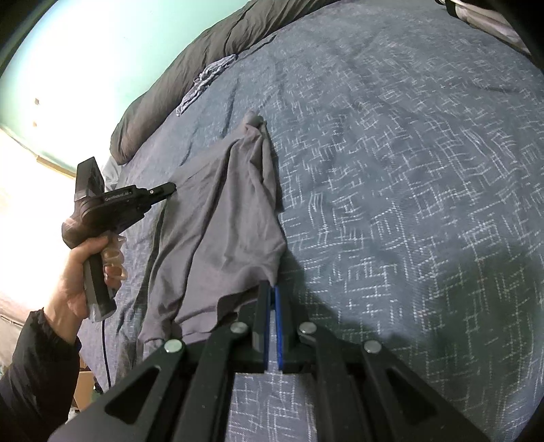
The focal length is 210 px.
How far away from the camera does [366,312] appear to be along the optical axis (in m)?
0.101

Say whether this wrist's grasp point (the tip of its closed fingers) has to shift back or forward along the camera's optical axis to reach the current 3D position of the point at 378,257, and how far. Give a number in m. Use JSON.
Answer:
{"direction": "back", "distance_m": 0.019}

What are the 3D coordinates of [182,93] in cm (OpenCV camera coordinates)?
(-37.8, -60.4, 68.8)

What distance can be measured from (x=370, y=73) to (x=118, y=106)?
155.7 cm

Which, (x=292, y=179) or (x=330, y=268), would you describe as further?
(x=292, y=179)

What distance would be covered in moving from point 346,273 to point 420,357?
0.067m

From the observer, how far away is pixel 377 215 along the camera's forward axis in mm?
122

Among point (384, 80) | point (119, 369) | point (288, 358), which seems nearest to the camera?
point (288, 358)

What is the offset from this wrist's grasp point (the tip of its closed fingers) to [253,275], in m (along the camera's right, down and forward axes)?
(-0.014, -0.007, 0.022)

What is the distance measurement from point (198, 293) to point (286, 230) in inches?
3.84

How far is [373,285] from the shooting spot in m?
0.105

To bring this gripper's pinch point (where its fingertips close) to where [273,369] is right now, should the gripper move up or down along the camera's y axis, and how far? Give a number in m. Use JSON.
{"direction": "down", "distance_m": 0.049}

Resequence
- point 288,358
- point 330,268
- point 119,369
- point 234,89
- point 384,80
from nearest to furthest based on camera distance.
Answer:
point 288,358, point 330,268, point 384,80, point 119,369, point 234,89

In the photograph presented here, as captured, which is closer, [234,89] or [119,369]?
[119,369]

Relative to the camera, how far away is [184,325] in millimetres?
182

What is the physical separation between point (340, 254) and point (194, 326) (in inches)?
5.60

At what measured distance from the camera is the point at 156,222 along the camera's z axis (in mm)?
319

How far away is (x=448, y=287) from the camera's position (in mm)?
75

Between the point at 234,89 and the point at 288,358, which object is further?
the point at 234,89

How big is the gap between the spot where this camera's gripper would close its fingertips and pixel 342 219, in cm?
6.7

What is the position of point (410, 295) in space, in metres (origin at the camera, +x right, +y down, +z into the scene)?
(0.071, 0.031, 0.089)

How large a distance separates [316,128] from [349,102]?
4.7 cm

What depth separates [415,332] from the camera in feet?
0.257

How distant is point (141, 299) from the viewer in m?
0.280

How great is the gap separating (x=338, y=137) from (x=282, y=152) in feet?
0.193

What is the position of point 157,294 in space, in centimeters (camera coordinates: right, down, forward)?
(-12.7, 6.5, 20.3)

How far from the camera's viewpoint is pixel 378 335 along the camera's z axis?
3.57 inches
